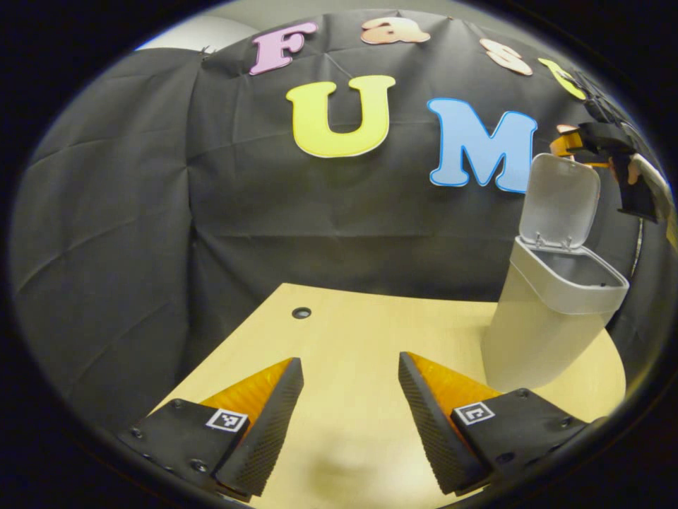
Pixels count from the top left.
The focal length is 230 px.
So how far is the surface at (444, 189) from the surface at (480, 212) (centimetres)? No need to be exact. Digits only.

14

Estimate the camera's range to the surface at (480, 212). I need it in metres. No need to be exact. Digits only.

0.59

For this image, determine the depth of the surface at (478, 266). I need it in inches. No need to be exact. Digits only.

25

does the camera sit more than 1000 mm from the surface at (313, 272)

No.

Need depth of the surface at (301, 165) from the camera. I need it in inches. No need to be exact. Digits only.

27

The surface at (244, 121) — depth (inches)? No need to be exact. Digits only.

26

